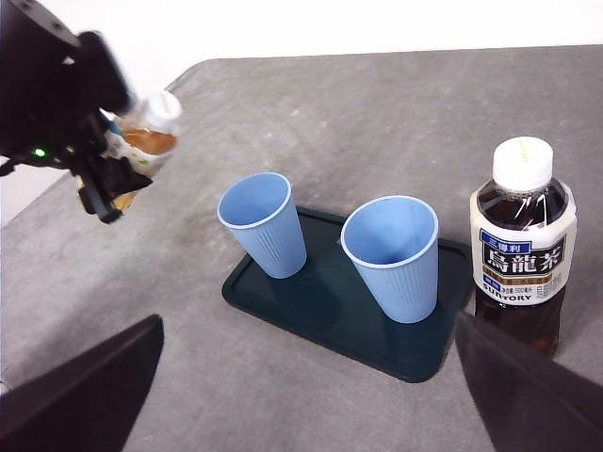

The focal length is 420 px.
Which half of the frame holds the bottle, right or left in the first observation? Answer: right
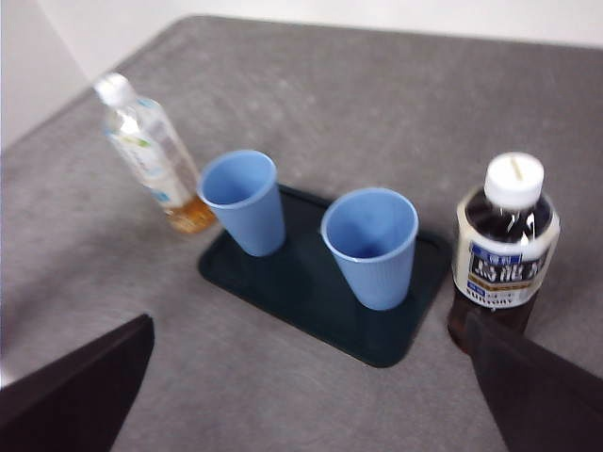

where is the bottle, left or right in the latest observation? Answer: left
